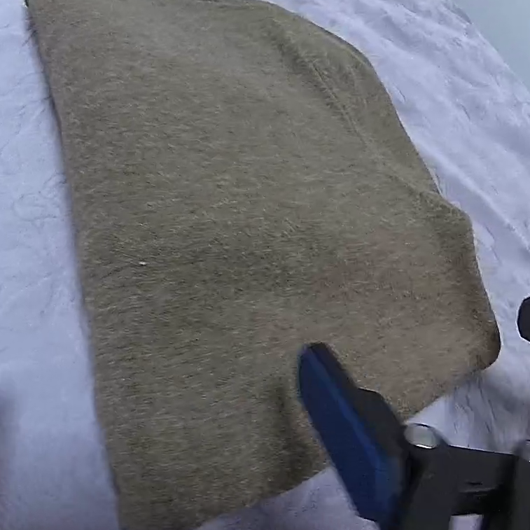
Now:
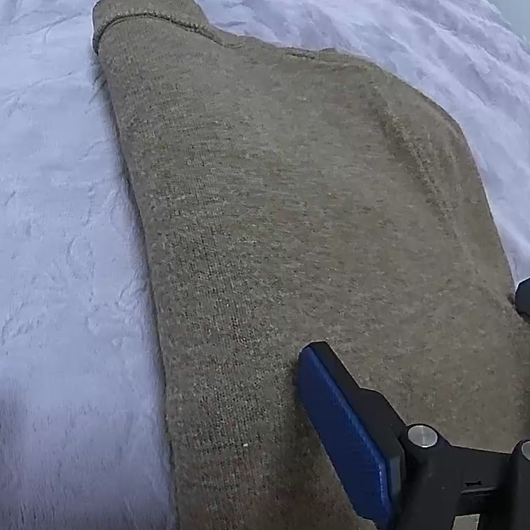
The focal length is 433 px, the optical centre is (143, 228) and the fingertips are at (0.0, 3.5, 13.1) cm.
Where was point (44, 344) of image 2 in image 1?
out of view
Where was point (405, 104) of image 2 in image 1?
[304, 33]
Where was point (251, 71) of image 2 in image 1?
[159, 10]
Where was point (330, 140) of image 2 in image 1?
[230, 57]
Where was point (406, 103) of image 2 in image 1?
[306, 32]
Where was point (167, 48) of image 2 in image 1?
out of view
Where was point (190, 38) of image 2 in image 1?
out of view
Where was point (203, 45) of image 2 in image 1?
out of view
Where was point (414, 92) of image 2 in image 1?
[319, 29]
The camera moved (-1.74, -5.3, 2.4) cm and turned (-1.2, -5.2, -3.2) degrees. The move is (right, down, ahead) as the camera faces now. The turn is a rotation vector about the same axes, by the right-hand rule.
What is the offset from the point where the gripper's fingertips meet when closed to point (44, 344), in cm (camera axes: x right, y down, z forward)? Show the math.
Match in image 1: out of view, so can't triangulate
Depth by eye ≈ 15.7 cm
Right of the camera ≈ -3.8 cm
Down from the camera ≈ 4.4 cm
Offset = (right, down, depth) - fingertips = (-3.8, 4.4, 15.7) - (0.0, 3.5, 13.1) = (-3.8, 0.9, 2.6) cm
Between the fingers? no
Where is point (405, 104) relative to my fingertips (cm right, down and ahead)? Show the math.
Match in image 1: (304, 33)
Lens distortion: too large to triangulate
Depth by eye ≈ 21.2 cm
Right of the camera ≈ 15.3 cm
Down from the camera ≈ -7.2 cm
Offset = (right, down, depth) - fingertips = (15.3, -7.2, 21.2) - (0.0, 3.5, 13.1) = (15.3, -10.7, 8.1) cm
Between the fingers? no
